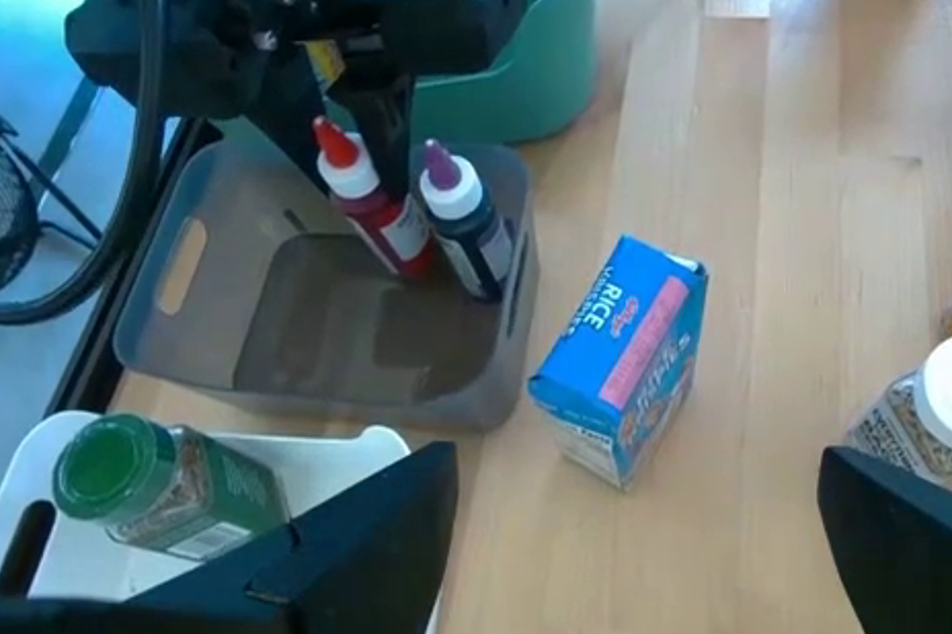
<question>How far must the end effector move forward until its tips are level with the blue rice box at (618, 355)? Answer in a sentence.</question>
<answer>Projected onto the approach axis, the distance from the fingertips to the blue rice box comes to 5.1 in.</answer>
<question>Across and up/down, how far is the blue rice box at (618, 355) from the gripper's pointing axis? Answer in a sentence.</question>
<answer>To line the gripper up with the blue rice box at (618, 355) in its own frame, it should move 0.2 in right and 1.0 in down.</answer>
